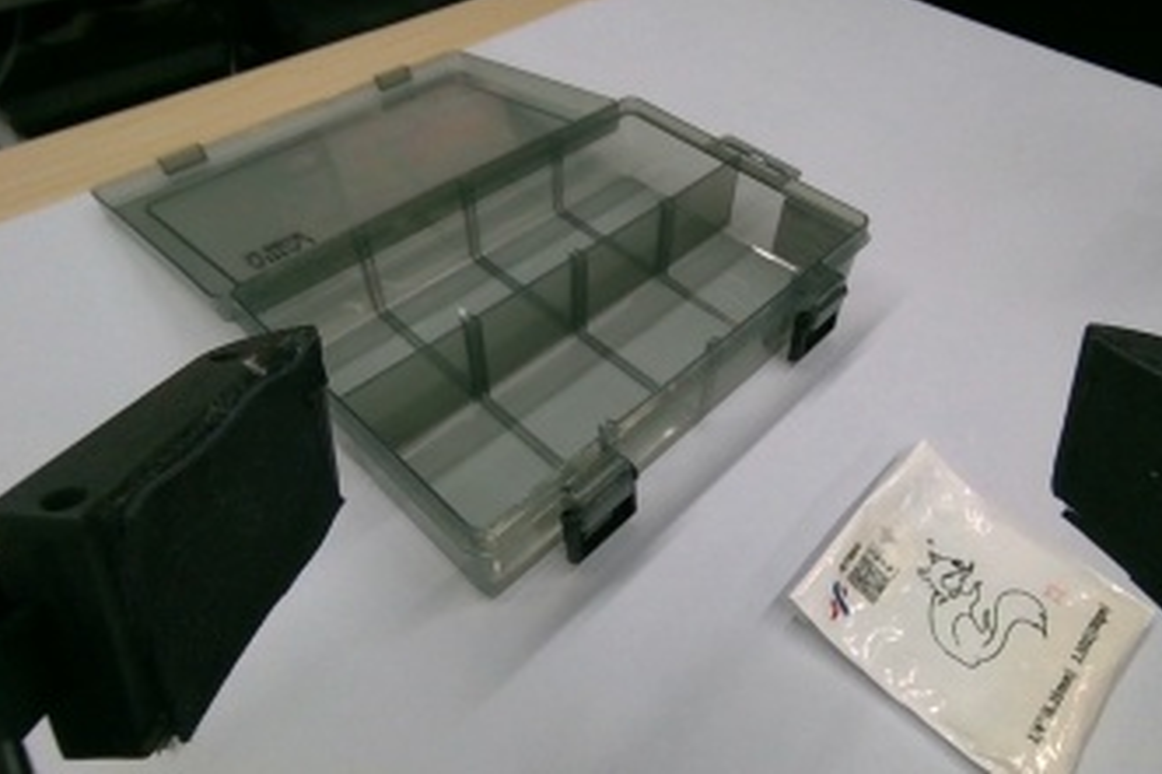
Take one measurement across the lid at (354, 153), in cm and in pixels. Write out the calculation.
Physical size ≈ 19.7 cm
Endpoints: (153, 245), (533, 73)
Size in pixels = √((533 − 153)² + (245 − 73)²) = 417 px
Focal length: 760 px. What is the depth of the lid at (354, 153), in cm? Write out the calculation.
Distance = focal length × physical size ÷ size in pixels = 760 × 19.7 ÷ 417 = 35.9 cm
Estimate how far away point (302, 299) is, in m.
0.27
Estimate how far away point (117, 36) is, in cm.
164.3
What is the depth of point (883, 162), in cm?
40.1
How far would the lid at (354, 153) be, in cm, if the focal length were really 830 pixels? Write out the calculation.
Distance = focal length × physical size ÷ size in pixels = 830 × 19.7 ÷ 417 = 39.2 cm
